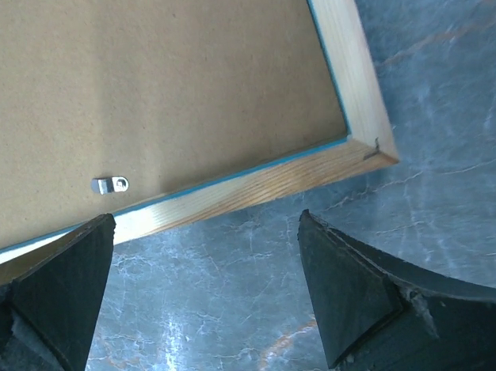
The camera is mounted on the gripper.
the small metal clip at column 106, row 185 horizontal side vs hand: left
side shift to align with the brown backing board at column 55, row 89 (inches; use signs: + is right): -3
